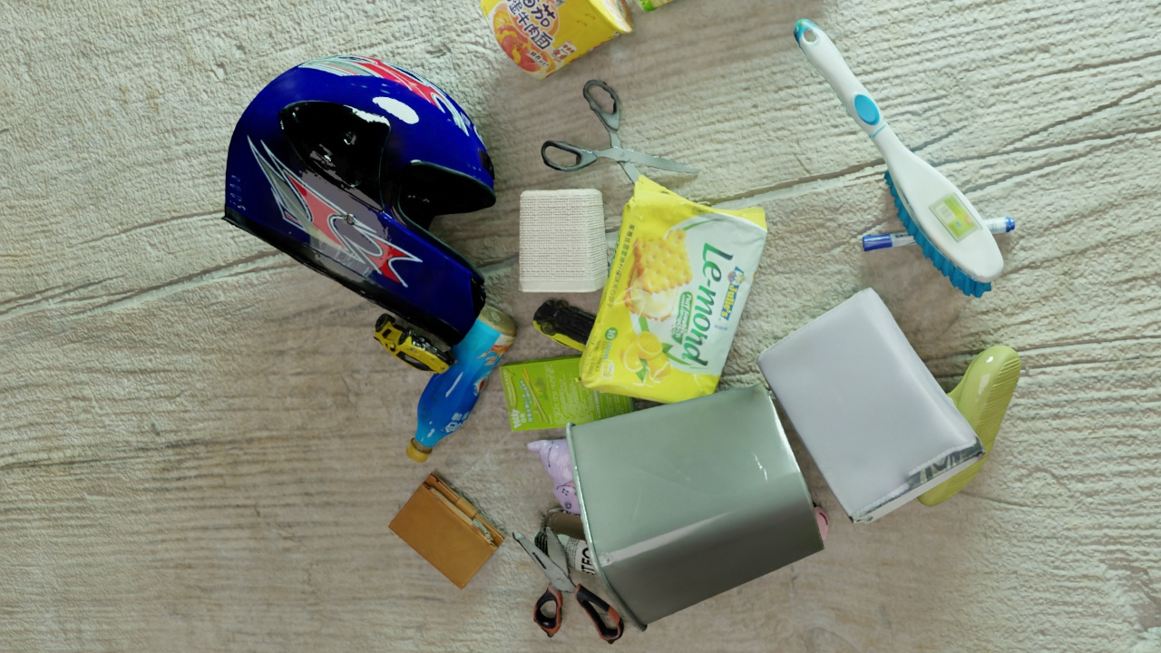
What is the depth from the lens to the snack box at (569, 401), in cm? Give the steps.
Edges: (508, 414), (631, 399)
Physical span across the view ~ 15.0 cm
Span in the image = sqrt((631 - 508)**2 + (414 - 399)**2) = 124 px
Focal length ~ 830 px
Depth = focal length * physical span / span in the image = 830 * 15.0 / 124 = 100.4 cm
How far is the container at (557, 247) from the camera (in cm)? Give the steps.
Edges: (562, 189), (561, 293)
Physical span across the view ~ 11.7 cm
Span in the image = sqrt((562 - 561)**2 + (293 - 189)**2) = 104 px
Depth = focal length * physical span / span in the image = 830 * 11.7 / 104 = 93.4 cm
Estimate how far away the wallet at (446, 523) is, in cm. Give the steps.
Edges: (409, 498), (485, 562)
Physical span across the view ~ 13.1 cm
Span in the image = sqrt((485 - 409)**2 + (562 - 498)**2) = 99 px
Depth = focal length * physical span / span in the image = 830 * 13.1 / 99 = 109.8 cm
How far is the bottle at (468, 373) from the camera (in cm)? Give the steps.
Edges: (501, 310), (411, 459)
Physical span across the view ~ 21.4 cm
Span in the image = sqrt((501 - 411)**2 + (459 - 310)**2) = 174 px
Depth = focal length * physical span / span in the image = 830 * 21.4 / 174 = 102.1 cm
